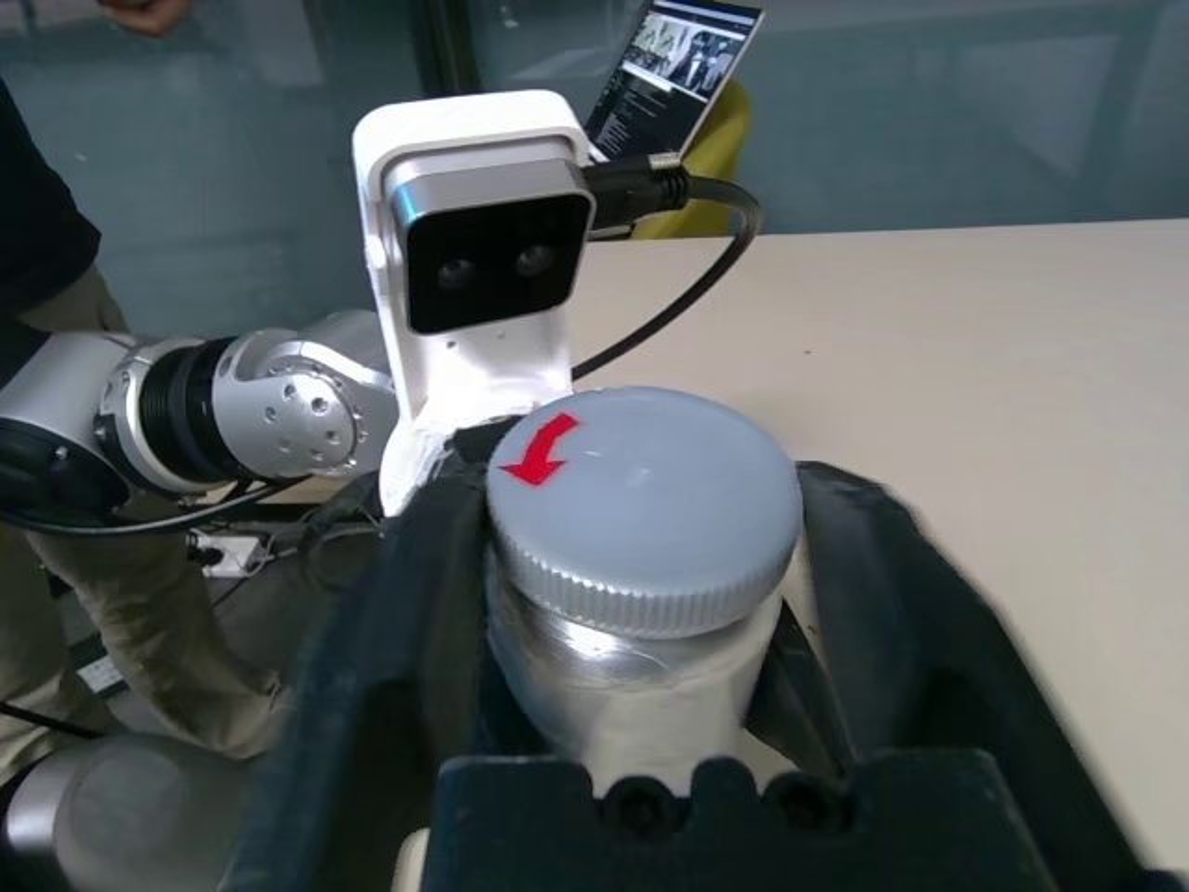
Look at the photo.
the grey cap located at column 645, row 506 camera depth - 12.2 centimetres
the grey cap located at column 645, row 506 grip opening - 5.0 centimetres
